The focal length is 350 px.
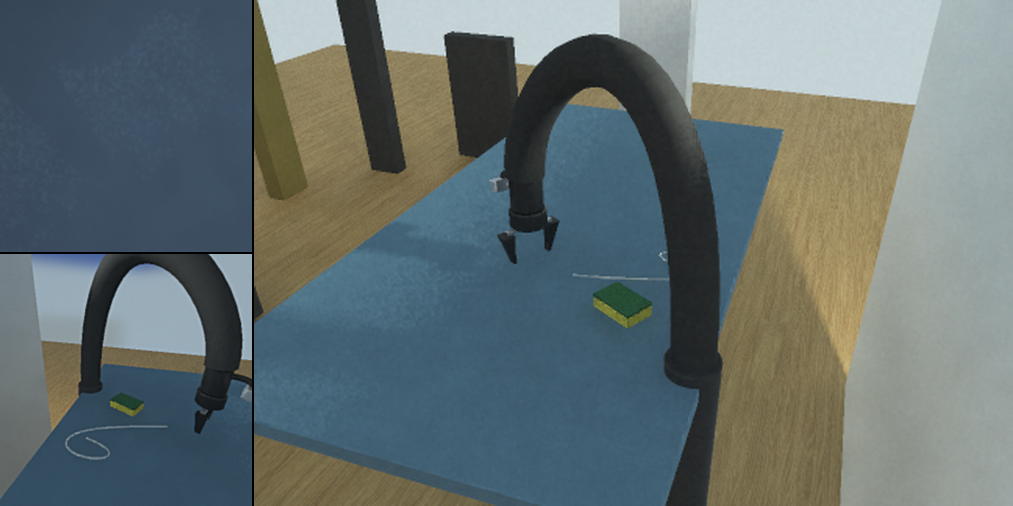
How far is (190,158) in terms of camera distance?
13.8cm

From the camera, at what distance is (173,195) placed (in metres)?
0.142

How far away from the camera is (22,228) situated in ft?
0.577

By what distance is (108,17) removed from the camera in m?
0.145

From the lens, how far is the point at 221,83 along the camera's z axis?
0.427 feet

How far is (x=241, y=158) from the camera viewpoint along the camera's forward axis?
0.130 meters

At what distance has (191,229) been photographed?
0.141m
